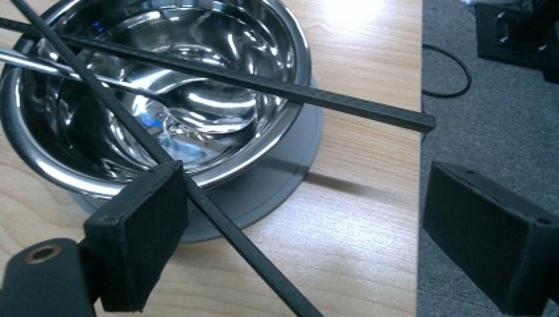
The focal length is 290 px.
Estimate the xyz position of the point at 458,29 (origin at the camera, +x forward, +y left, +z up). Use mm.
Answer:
(1131, -713, 510)

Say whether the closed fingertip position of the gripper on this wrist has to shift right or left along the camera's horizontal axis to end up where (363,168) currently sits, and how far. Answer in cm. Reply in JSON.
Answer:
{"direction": "right", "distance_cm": 4.0}

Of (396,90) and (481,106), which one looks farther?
(481,106)

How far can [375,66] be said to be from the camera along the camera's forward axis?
20.1 centimetres

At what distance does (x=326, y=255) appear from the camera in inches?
5.71

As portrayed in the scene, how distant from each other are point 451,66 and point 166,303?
1213 millimetres

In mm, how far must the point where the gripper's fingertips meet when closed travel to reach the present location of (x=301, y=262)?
55

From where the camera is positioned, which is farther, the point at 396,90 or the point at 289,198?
the point at 396,90

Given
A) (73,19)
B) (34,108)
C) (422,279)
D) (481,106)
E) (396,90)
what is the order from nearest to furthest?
(34,108) < (73,19) < (396,90) < (422,279) < (481,106)

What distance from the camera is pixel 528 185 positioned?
2.795 feet

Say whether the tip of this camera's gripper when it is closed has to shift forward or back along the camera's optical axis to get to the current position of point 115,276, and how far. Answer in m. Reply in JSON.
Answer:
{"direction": "back", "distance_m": 0.052}

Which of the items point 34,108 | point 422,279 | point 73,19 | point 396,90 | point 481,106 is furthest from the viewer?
point 481,106

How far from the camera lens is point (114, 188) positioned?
10.7 centimetres

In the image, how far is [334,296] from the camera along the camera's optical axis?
0.137 meters

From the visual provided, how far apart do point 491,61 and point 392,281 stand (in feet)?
4.116

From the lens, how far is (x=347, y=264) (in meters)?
0.144

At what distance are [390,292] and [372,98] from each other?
116mm

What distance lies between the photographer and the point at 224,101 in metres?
0.161

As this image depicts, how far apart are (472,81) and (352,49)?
3.460ft

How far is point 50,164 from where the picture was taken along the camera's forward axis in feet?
0.351

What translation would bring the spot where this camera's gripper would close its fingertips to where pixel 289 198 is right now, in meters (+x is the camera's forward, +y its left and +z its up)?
(0.045, 0.003, -0.016)

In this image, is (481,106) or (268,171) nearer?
(268,171)

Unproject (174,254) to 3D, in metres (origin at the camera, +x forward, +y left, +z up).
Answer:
(0.142, 0.052, -0.048)

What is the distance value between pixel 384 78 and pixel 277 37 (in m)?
0.086

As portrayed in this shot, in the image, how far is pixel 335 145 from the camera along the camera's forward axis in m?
0.172

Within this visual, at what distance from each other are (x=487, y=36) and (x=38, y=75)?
139.6cm

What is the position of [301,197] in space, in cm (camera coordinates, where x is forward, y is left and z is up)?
(15.8, -1.2, -2.2)
